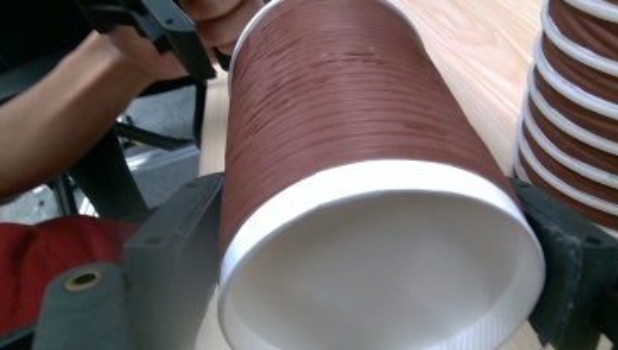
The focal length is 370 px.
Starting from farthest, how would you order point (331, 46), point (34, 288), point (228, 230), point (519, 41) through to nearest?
point (519, 41), point (34, 288), point (331, 46), point (228, 230)

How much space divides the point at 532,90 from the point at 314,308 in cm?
12.8

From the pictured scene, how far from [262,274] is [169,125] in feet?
5.450

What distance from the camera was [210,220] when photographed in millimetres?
82

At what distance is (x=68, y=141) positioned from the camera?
1.086ft

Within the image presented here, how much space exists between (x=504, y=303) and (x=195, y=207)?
6.8cm

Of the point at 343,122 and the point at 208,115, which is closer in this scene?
the point at 343,122

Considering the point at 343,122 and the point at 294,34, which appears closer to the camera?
the point at 343,122

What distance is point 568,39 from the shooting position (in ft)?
0.376

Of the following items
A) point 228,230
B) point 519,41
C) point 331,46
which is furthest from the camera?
point 519,41

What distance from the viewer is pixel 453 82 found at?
0.277m

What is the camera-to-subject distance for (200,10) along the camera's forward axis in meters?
0.217

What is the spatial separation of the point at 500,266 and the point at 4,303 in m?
0.287

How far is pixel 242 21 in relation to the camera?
0.753ft

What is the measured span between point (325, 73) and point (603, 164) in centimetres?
11.0

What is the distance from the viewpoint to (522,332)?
150 mm

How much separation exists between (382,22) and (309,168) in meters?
0.062

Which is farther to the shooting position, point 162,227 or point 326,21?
point 326,21

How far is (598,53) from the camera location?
106mm

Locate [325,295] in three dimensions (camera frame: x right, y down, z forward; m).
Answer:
(0.003, 0.024, 0.072)

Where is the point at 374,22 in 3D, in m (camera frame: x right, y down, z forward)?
(0.018, -0.041, 0.099)

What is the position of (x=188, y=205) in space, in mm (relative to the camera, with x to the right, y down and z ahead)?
(-26, 7, 80)

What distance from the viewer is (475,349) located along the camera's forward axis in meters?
0.078
